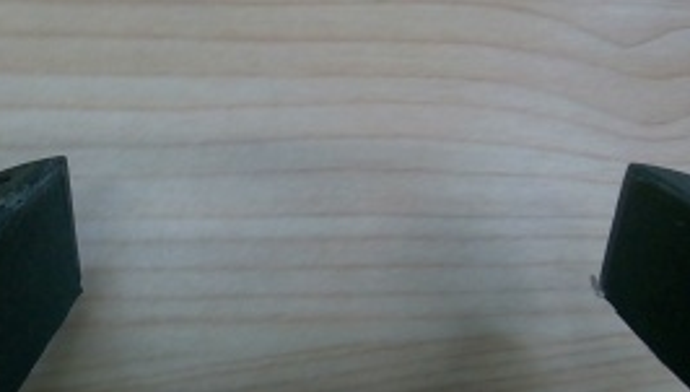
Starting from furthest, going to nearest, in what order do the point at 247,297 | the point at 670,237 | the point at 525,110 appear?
the point at 525,110 > the point at 247,297 > the point at 670,237

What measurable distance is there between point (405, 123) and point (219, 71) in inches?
1.75

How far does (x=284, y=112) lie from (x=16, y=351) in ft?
0.24

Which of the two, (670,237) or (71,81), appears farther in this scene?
(71,81)

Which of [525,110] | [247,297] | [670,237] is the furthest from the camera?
[525,110]

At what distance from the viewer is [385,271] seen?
114 mm

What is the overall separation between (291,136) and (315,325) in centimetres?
4.1

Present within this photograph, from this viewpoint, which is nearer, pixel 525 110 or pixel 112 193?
pixel 112 193

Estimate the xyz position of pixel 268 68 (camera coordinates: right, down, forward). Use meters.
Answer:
(-0.018, -0.030, 0.129)

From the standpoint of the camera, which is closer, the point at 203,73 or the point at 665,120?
the point at 203,73

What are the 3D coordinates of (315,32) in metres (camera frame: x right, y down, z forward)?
(-0.008, -0.040, 0.137)

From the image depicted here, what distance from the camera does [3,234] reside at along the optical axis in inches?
2.61

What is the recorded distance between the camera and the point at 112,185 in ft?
0.36

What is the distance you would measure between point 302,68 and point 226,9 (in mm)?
25

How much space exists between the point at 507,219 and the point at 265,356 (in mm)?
59

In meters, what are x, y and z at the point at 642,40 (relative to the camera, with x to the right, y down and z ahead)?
(0.080, -0.042, 0.158)

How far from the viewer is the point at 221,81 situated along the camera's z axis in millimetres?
125

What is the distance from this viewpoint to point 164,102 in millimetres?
120

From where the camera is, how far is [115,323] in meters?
0.10

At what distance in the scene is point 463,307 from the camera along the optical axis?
11.4 centimetres

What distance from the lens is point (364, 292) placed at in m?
0.11

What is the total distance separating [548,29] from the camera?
0.15m

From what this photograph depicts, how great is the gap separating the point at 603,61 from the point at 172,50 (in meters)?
0.11
